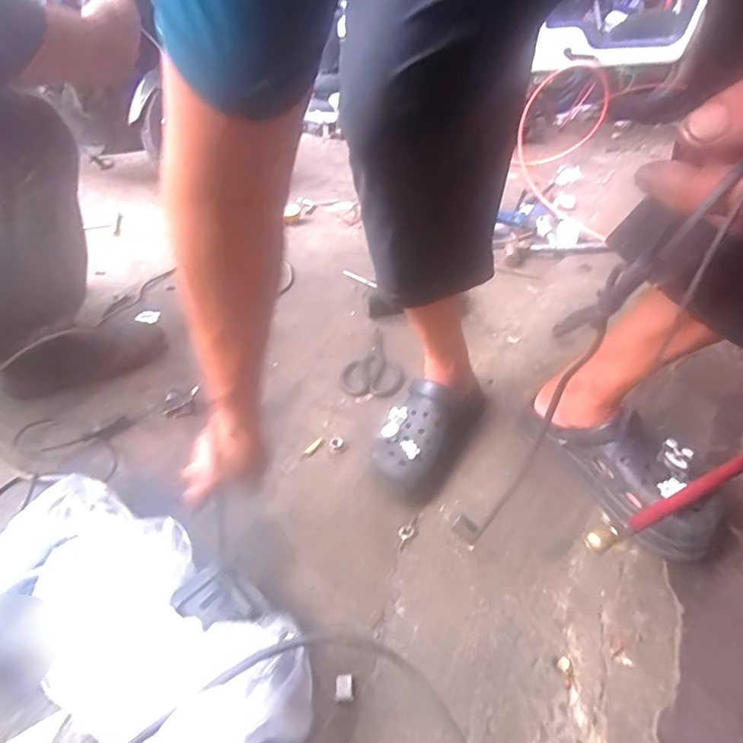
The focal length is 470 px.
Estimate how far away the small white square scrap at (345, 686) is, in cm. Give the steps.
Edge pixels: (344, 674), (344, 703)
Physical size across the view ≈ 2.7 cm
Apparent size = 703 − 674 = 29 px
Depth = focal length × physical size ÷ apparent size = 470 × 2.7 ÷ 29 = 43.8 cm
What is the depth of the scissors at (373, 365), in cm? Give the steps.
Edge pixels: (382, 334), (340, 388)
Physical size across the view ≈ 12.2 cm
Apparent size = √((382 − 340)² + (388 − 334)²) = 68 px
Depth = focal length × physical size ÷ apparent size = 470 × 12.2 ÷ 68 = 84.3 cm
